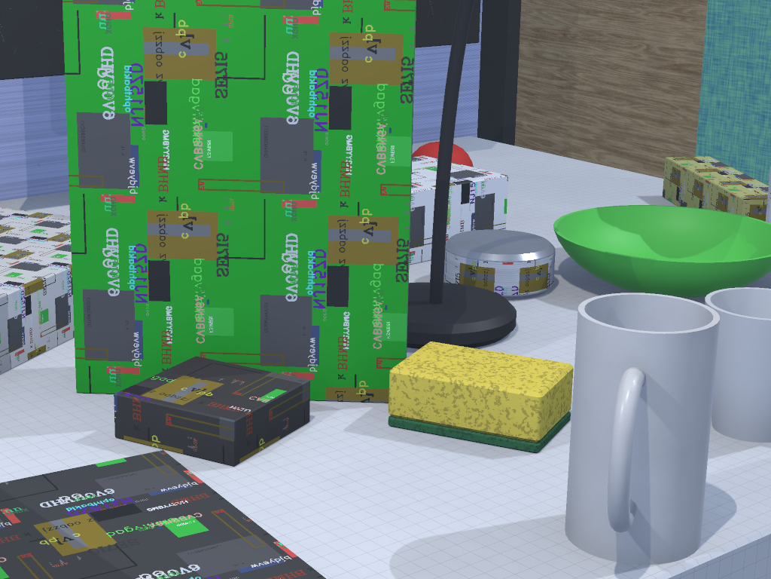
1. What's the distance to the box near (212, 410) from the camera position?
32.8 inches, roughly.
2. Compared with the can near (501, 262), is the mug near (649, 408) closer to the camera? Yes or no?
Yes.
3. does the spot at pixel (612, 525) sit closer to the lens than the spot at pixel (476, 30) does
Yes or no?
Yes.
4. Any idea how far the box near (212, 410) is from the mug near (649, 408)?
Estimated: 9.9 inches.
